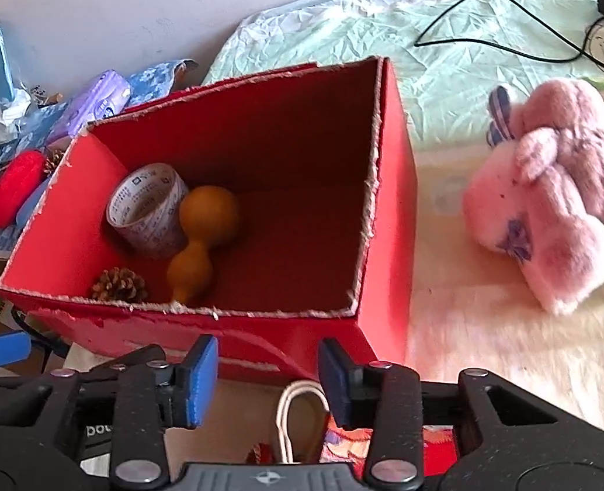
closer: point column 44, row 346 or point column 231, row 325 = point column 231, row 325
point column 251, row 135 depth (metres) = 0.350
viewer distance to point column 224, row 19 (metres) = 0.688
foreground pick, point column 73, row 274 vs point column 372, row 28 = point column 73, row 274
Euclidean point column 73, row 274–point column 44, row 346 (metres) = 0.796
point column 576, row 86 depth from viewpoint (metres) = 0.219
straight-line distance point column 576, row 86 to point column 224, row 19 (metres) = 0.636
